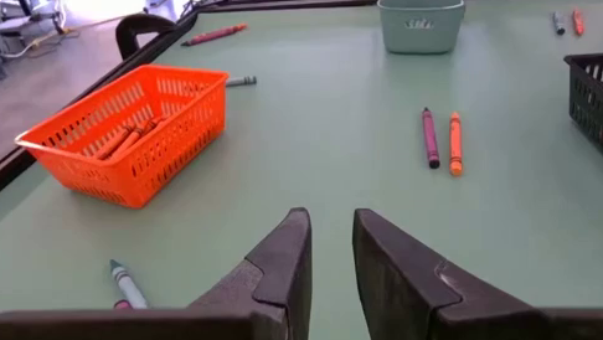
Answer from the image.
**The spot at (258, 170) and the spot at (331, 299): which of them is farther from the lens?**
The spot at (258, 170)

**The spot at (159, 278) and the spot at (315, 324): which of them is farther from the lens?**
The spot at (159, 278)

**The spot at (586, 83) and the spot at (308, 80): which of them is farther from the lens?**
The spot at (308, 80)

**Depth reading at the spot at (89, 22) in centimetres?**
Approx. 344.7 cm

